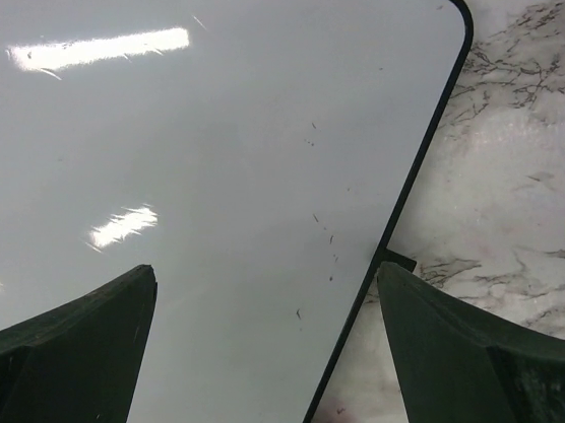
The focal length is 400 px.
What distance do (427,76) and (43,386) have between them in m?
0.243

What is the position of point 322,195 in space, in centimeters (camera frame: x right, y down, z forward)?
(2.5, -1.0, 25.1)

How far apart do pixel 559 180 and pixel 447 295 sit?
200 mm

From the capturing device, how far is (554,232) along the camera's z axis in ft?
0.832

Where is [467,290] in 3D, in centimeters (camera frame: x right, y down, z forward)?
(12.8, 5.5, 27.3)

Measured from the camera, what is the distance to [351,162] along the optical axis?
0.816 feet

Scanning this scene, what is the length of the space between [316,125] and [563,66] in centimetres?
15.8

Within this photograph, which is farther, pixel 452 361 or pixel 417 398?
pixel 417 398

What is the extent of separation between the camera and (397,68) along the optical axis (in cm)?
24.1

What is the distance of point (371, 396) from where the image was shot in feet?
0.984

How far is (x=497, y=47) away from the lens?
258mm

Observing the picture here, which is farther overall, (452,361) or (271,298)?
(271,298)

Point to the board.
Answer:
(209, 178)

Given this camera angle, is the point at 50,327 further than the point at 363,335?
No

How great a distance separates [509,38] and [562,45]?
3.0 centimetres

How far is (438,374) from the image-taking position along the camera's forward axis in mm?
92

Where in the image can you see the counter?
(534, 178)

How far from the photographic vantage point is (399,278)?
0.123m

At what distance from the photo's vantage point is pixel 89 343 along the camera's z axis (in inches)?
3.74
